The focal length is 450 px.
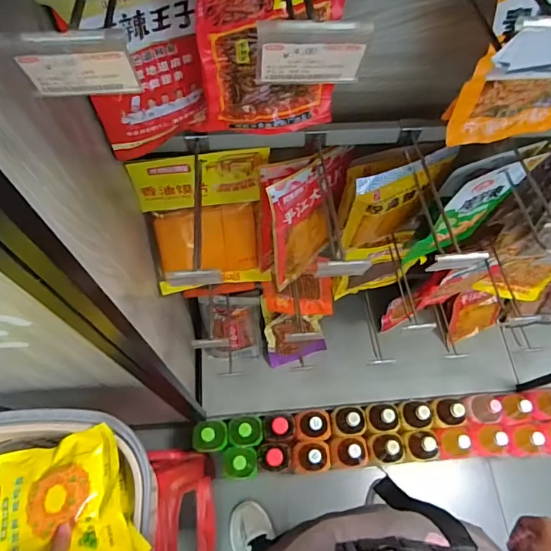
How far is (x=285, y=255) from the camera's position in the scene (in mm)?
747

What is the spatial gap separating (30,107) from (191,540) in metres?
1.099

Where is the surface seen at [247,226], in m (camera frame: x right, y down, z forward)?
(-0.049, -0.086, 0.779)

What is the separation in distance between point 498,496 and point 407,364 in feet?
1.508

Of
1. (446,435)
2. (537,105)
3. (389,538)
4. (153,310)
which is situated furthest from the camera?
(446,435)

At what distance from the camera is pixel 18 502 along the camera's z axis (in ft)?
2.117

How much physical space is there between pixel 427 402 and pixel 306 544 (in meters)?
0.930

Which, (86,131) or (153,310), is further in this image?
(153,310)

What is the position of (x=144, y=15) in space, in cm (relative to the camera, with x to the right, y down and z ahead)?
(-12.7, -25.3, 42.3)

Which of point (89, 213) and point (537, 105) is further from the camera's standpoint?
point (537, 105)

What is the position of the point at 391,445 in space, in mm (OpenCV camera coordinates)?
(292, 428, 1144)

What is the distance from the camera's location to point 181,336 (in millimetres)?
1067

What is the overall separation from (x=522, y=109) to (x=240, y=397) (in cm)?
100.9

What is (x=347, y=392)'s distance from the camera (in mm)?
1319

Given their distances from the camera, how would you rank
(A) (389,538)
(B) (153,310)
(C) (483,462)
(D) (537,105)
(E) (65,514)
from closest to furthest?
(A) (389,538)
(D) (537,105)
(E) (65,514)
(B) (153,310)
(C) (483,462)

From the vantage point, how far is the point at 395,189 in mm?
662

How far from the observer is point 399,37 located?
56.8 cm

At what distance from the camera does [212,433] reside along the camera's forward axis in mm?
1167

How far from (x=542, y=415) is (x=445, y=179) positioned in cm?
94.1

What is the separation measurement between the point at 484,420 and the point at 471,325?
0.266 metres

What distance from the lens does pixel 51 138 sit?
15.03 inches

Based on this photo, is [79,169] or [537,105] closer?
[79,169]

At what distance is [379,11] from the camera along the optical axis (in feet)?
1.760
